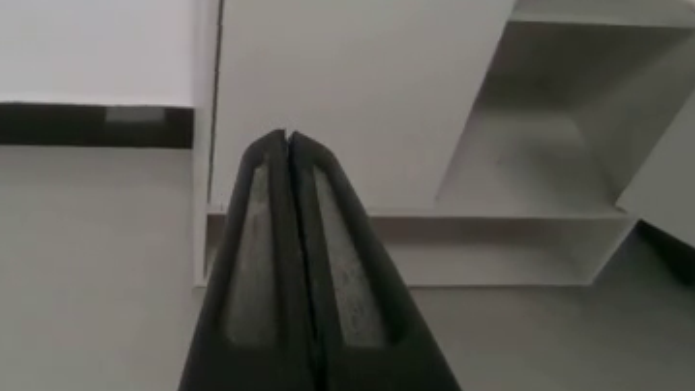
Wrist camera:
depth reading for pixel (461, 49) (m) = 0.55
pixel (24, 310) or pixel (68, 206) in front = pixel (24, 310)
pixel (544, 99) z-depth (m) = 0.86
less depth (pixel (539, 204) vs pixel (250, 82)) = pixel (250, 82)
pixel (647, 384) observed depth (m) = 0.77
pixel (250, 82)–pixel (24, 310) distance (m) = 0.37
